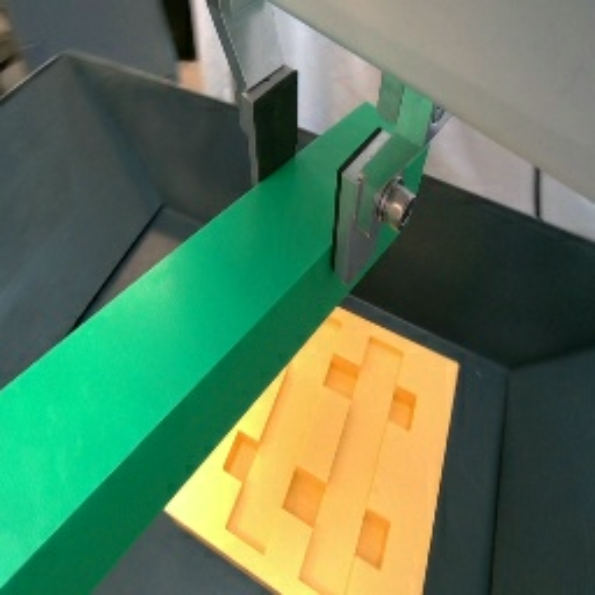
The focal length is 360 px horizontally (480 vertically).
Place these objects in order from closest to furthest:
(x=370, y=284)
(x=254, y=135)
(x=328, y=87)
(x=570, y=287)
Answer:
(x=254, y=135) < (x=570, y=287) < (x=370, y=284) < (x=328, y=87)

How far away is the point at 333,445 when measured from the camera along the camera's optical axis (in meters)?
0.359

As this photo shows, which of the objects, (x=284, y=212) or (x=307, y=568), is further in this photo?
(x=307, y=568)

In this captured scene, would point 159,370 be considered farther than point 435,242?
No

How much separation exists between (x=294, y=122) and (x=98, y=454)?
0.108 metres

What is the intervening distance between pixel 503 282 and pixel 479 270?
0.085 ft

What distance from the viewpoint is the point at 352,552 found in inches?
12.73

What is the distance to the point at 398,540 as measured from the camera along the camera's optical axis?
0.320m

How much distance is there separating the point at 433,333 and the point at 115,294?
1.441 ft

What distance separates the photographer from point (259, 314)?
0.367 feet

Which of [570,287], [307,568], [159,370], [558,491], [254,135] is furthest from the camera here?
[570,287]

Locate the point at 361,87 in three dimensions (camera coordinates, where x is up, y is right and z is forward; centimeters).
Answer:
(21.8, 9.8, 50.0)

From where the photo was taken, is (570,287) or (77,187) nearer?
(570,287)

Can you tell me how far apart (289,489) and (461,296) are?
26.4 cm

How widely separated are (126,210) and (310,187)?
480mm

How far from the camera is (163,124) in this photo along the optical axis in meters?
0.508

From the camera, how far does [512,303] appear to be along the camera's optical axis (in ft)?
1.345

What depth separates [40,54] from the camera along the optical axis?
730 mm

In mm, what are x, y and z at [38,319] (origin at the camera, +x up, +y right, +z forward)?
(-21, -319, 454)

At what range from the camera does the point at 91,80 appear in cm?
52.7

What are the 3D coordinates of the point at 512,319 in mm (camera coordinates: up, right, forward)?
(-20, 258, 419)

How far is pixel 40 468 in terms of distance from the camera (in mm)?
87

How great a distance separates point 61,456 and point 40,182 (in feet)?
1.637
